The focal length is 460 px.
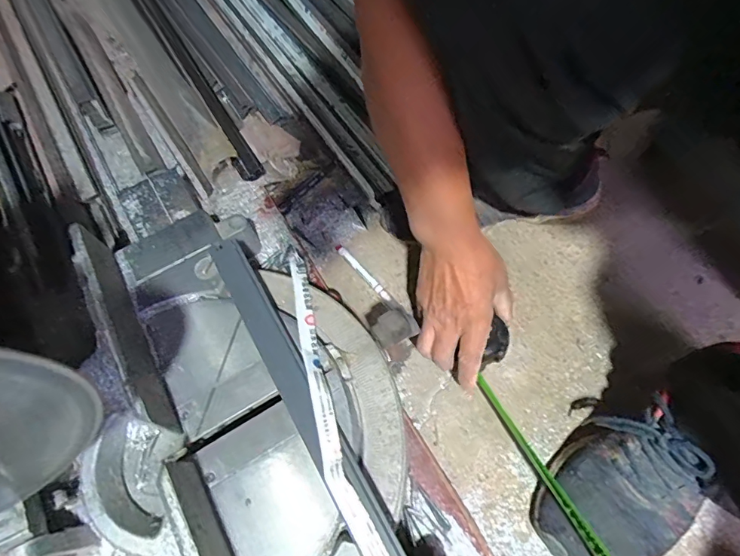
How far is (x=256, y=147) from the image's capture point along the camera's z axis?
0.637m

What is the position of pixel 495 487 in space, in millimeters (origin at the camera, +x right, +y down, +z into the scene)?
(132, 220, 492)

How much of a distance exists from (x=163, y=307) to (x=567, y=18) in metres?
0.431

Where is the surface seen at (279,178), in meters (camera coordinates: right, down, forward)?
(-0.130, -0.143, 0.666)

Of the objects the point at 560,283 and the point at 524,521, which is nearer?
the point at 524,521

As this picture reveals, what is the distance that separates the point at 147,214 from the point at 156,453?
0.288 m

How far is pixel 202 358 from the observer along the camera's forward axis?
1.487 ft

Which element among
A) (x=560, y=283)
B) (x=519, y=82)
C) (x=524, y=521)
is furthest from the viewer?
(x=560, y=283)

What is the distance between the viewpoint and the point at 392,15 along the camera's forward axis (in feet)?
0.975

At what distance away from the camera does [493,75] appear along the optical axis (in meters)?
0.305

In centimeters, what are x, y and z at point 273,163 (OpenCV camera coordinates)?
(-13.8, -16.4, 66.1)

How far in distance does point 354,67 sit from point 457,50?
0.479 metres

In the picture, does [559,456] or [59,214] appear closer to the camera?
[559,456]

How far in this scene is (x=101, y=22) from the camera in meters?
0.821

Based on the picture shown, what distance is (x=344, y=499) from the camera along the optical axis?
14.34 inches

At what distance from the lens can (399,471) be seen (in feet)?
1.382

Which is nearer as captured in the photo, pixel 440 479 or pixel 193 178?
pixel 440 479

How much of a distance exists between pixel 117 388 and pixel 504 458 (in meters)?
0.396

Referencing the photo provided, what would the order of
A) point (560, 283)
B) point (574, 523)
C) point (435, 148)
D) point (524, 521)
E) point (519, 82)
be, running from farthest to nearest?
point (560, 283) > point (524, 521) > point (574, 523) > point (435, 148) > point (519, 82)

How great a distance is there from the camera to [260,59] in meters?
0.776

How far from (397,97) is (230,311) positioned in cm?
26.6

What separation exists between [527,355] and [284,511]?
32.4 centimetres

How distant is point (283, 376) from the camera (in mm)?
441
